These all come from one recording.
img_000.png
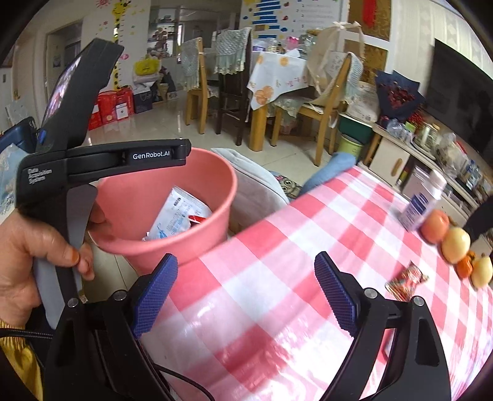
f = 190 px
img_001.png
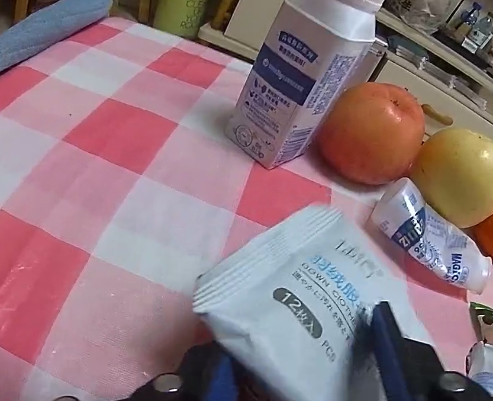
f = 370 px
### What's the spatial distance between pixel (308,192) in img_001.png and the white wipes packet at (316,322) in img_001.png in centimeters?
13.2 centimetres

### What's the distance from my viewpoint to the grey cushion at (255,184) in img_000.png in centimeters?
34.6 centimetres

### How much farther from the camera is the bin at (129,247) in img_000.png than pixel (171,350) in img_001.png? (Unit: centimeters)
2.5 centimetres

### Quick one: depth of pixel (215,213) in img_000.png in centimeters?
20.1 centimetres

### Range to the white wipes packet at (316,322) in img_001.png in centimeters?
10.3 centimetres

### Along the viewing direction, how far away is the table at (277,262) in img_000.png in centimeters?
22.4 centimetres

